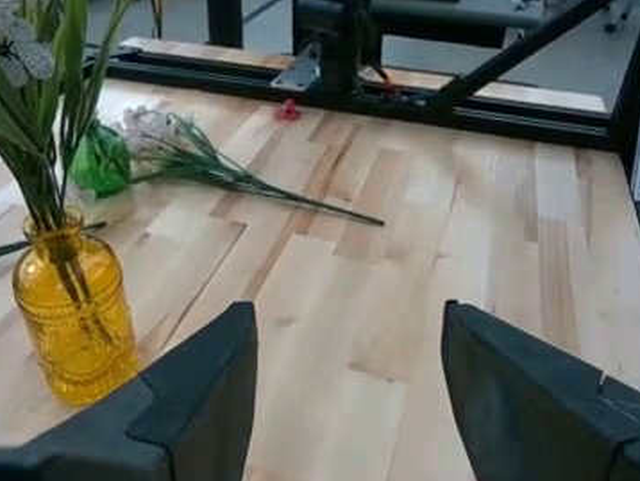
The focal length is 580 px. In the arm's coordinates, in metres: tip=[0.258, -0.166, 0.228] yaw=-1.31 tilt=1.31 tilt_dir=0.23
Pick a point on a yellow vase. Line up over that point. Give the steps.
Yellow vase: at (67, 274)
Where the gripper would land: below the image
Gap right in the image ≈ -0.132 m
Gap up in the image ≈ 0.179 m
Image right, in the arm's axes = (cos(yaw), sin(yaw)) = (cos(-1.31), sin(-1.31)) = (0.258, -0.966)
Image up, in the arm's axes = (-sin(yaw), cos(yaw)) = (0.966, 0.258)
Move = gap right × image right + gap up × image up = -0.132 × (0.258, -0.966) + 0.179 × (0.966, 0.258) = (0.139, 0.174) m
New position = tip + move = (0.258, -0.166) + (0.139, 0.174) = (0.397, 0.008) m
Distance to move = √(0.139² + 0.174²) = 0.223 m
Already lined up (within 0.02 m)? 0.223 ≥ 0.02, so no
